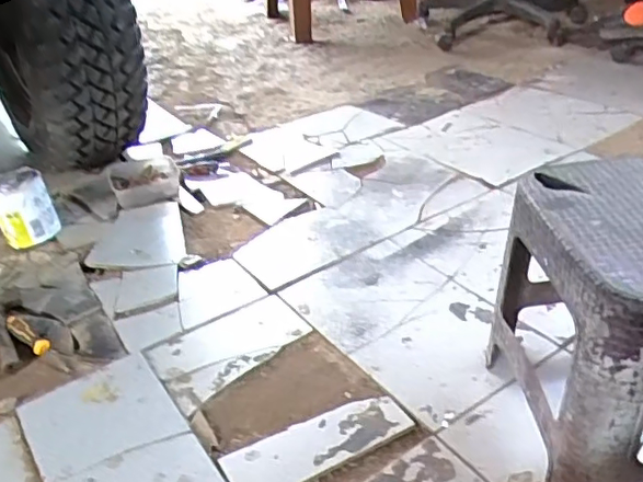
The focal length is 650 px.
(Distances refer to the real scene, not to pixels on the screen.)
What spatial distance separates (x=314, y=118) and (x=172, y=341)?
0.899 meters

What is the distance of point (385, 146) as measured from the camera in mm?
1557

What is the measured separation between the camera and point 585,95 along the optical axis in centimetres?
172.1

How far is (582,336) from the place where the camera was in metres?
0.630

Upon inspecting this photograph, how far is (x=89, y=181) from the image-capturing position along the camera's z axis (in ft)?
5.002

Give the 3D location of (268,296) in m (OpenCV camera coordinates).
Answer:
(-0.090, 0.095, 1.112)

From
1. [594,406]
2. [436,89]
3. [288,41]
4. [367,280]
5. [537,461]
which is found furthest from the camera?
[288,41]

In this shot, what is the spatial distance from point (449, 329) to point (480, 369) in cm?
10.5

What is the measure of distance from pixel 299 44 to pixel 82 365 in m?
1.548

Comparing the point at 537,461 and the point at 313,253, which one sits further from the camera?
the point at 313,253

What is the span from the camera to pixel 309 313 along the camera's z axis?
106.5 cm

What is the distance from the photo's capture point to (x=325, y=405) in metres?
0.915

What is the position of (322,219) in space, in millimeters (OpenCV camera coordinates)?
(2, -43, 1301)

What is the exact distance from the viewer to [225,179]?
4.938 ft

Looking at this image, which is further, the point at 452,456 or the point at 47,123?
the point at 47,123

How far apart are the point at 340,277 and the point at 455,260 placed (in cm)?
20.6

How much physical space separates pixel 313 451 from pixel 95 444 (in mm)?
299

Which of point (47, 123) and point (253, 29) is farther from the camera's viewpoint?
point (253, 29)

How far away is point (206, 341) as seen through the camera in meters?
1.005

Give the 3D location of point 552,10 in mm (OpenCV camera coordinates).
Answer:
(788, -787, 2229)

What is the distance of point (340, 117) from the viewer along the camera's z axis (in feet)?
5.741

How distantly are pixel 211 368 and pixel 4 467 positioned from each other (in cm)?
30.0

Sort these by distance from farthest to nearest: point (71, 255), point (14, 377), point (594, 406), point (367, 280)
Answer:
point (71, 255) → point (367, 280) → point (14, 377) → point (594, 406)
